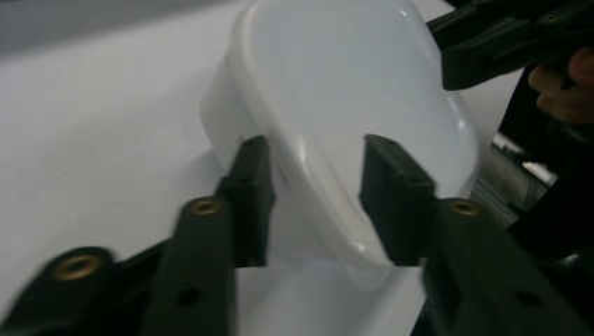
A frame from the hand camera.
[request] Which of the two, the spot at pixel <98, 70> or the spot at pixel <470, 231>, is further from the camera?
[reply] the spot at pixel <98, 70>
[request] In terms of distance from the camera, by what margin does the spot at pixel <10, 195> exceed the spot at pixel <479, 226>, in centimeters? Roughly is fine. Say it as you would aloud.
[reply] seven centimetres
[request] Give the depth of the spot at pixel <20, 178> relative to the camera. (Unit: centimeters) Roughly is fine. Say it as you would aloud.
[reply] fourteen centimetres
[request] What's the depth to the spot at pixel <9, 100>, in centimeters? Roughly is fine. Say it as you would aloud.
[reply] fifteen centimetres
